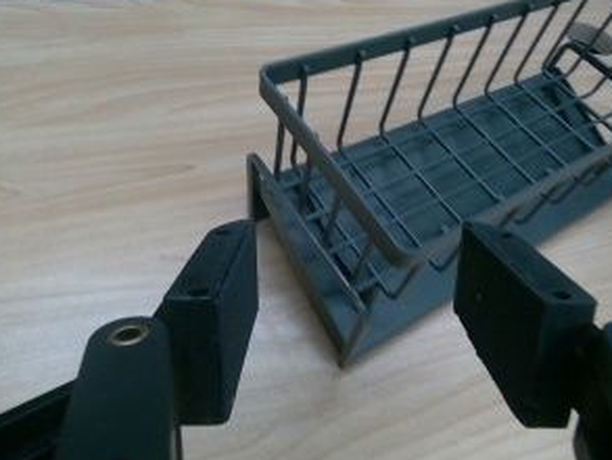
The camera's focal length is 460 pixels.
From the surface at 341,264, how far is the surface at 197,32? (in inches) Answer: ~9.0 inches
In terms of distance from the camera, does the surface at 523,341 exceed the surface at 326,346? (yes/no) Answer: no
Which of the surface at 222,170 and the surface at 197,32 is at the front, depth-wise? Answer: the surface at 222,170
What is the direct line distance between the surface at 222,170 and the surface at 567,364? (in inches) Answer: ~8.9 inches
